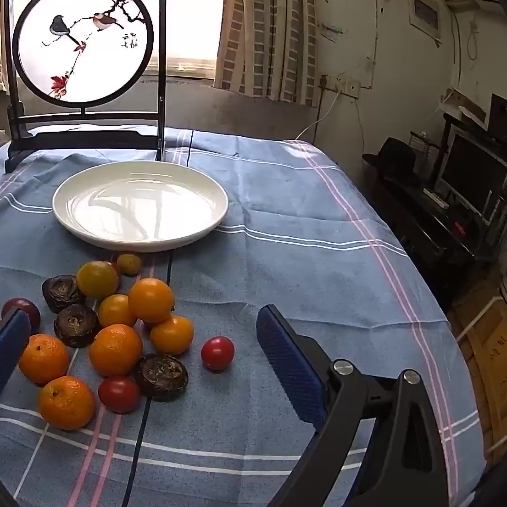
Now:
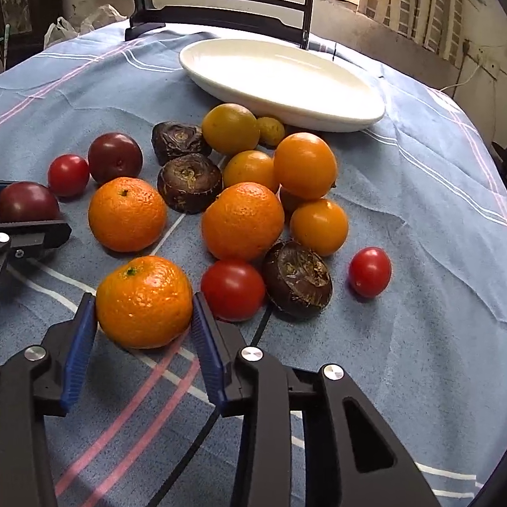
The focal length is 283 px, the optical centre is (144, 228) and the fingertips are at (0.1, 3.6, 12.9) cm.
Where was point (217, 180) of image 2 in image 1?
[93, 322]
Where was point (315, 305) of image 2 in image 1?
[174, 389]
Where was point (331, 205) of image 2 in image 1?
[177, 320]
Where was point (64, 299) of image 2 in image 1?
[18, 422]
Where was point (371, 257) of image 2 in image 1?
[215, 344]
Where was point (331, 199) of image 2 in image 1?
[181, 309]
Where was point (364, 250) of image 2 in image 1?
[210, 340]
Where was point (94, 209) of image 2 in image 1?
[23, 363]
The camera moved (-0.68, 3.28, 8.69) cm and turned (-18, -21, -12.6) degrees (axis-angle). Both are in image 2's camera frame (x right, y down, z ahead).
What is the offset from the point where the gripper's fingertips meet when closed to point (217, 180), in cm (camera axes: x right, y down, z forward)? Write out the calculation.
Same point in image 1: (93, 322)
Lens distortion: too large to triangulate
Estimated depth: about 17.3 cm
Right of the camera: about 4.6 cm
Down from the camera: about -3.1 cm
Offset = (right, down, depth) - fingertips = (4.6, -3.1, 17.3) - (0.1, 3.6, 12.9) = (4.5, -6.7, 4.4) cm
Between the fingers? no
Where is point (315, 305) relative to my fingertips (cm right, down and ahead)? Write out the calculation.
Same point in image 1: (174, 389)
Lens distortion: too large to triangulate
Estimated depth: about 11.2 cm
Right of the camera: about 8.0 cm
Down from the camera: about 3.6 cm
Offset = (right, down, depth) - fingertips = (8.0, 3.6, 11.2) - (0.1, 3.6, 12.9) = (7.9, 0.0, -1.7) cm
Between the fingers? no
